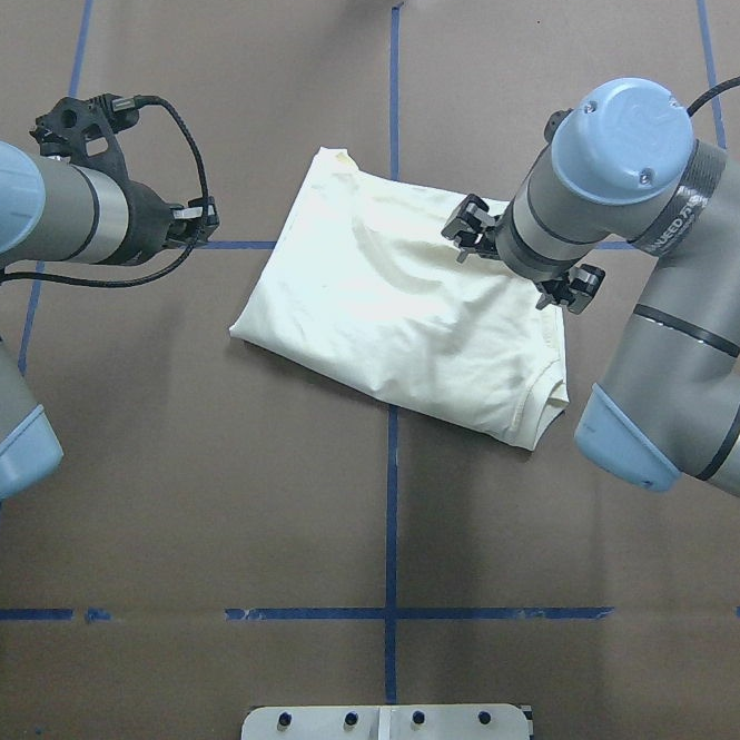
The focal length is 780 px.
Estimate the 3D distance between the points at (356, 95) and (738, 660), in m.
0.758
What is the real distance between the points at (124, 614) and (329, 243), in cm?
43.4
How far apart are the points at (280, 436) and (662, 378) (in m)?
0.442
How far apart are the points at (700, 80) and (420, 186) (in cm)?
38.9
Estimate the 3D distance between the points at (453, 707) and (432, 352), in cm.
34.3
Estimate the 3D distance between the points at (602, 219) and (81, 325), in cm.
60.2
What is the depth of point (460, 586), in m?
0.767
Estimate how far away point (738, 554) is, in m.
0.784
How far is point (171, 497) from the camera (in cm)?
79.5
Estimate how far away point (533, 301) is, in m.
0.868
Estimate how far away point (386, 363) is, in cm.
82.1
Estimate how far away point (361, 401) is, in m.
0.827
